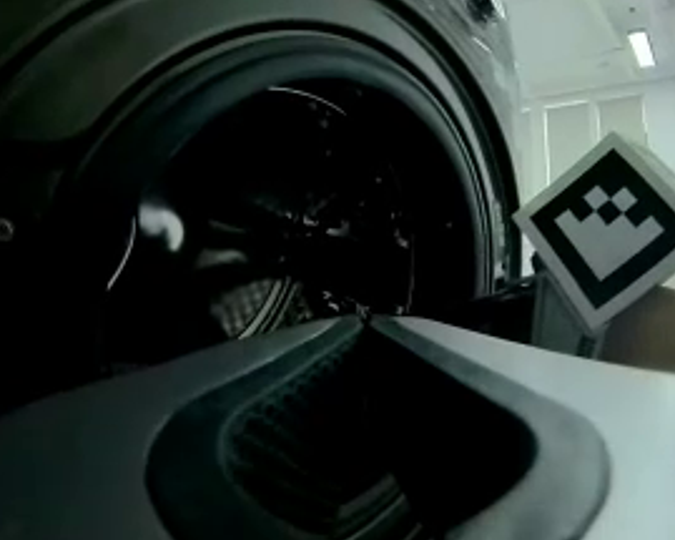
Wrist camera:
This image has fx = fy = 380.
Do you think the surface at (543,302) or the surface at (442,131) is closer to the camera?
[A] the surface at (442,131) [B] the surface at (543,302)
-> B
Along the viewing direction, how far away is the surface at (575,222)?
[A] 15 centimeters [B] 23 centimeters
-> A
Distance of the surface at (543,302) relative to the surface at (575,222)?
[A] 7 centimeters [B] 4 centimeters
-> B
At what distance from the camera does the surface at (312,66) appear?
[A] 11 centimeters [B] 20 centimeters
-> B
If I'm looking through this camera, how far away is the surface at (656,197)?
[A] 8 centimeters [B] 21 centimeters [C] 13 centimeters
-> C
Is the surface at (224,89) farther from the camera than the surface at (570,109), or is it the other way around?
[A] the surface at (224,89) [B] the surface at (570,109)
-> B
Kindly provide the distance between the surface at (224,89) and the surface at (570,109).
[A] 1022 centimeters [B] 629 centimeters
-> B
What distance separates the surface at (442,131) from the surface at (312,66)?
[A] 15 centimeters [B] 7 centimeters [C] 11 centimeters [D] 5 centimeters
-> A
